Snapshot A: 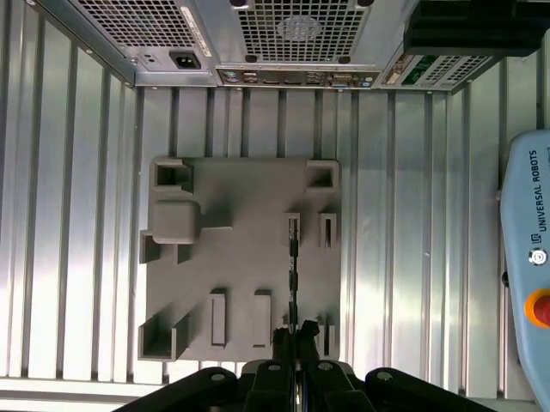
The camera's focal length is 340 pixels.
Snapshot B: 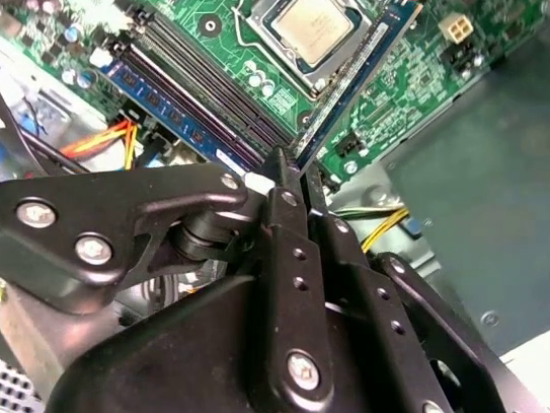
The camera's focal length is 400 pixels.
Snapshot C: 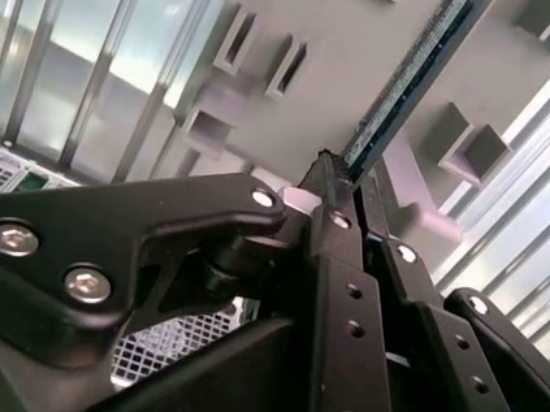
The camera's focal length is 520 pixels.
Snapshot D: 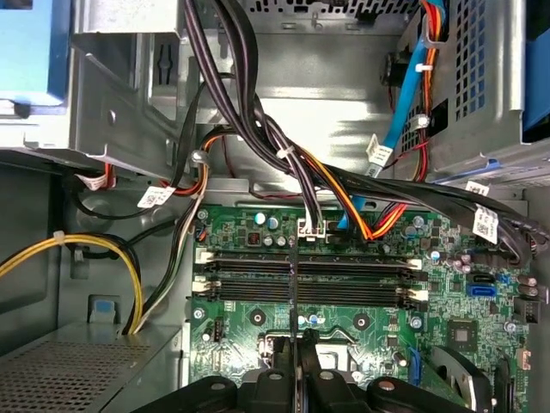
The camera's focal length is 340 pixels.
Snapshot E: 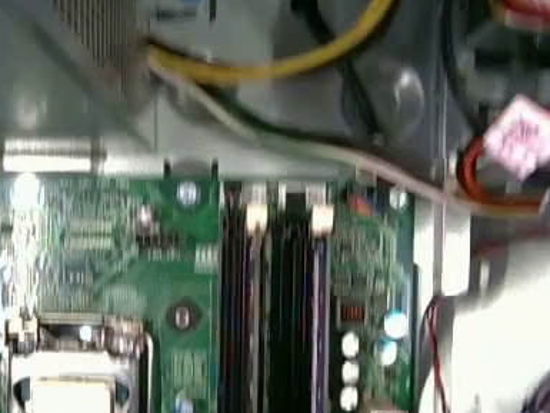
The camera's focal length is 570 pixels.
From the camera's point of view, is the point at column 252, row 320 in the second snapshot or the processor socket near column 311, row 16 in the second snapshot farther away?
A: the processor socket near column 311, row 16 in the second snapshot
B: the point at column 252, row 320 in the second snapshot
A: the processor socket near column 311, row 16 in the second snapshot
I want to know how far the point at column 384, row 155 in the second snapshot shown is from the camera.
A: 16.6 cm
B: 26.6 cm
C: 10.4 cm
B: 26.6 cm
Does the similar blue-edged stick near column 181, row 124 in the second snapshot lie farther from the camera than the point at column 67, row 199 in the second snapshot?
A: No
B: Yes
B: Yes
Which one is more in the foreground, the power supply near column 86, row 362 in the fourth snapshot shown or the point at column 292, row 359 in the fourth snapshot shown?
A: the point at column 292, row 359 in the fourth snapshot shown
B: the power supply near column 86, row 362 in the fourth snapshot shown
A: the point at column 292, row 359 in the fourth snapshot shown
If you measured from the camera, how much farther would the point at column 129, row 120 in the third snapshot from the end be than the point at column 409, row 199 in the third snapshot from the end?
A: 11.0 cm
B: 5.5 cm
A: 11.0 cm
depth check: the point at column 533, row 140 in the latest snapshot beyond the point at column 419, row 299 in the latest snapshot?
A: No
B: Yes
A: No
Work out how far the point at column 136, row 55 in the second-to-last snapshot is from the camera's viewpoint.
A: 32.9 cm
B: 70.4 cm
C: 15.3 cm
C: 15.3 cm
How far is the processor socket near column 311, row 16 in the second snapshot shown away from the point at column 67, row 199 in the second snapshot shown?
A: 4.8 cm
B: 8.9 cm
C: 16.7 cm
C: 16.7 cm
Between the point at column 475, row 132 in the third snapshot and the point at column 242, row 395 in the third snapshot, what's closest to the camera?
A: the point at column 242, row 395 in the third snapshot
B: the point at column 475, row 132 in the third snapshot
A: the point at column 242, row 395 in the third snapshot
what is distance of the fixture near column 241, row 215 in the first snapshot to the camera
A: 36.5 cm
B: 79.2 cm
A: 36.5 cm
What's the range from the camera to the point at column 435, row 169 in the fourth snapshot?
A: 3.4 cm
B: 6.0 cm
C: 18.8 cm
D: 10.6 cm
C: 18.8 cm
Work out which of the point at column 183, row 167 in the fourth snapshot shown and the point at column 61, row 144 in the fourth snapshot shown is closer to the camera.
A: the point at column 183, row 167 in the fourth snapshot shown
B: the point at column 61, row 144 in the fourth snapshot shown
B: the point at column 61, row 144 in the fourth snapshot shown
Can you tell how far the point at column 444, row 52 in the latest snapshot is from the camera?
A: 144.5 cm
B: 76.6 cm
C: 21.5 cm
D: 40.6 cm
C: 21.5 cm
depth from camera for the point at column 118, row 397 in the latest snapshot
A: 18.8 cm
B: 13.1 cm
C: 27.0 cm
A: 18.8 cm
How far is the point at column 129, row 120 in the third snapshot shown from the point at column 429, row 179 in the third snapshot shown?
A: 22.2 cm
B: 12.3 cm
A: 22.2 cm
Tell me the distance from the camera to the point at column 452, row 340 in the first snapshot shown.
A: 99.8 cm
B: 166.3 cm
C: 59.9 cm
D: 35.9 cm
D: 35.9 cm
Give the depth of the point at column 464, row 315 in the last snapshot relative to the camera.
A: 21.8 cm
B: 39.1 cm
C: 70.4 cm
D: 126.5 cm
A: 21.8 cm
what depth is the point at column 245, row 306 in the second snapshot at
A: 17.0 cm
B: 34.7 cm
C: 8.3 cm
C: 8.3 cm
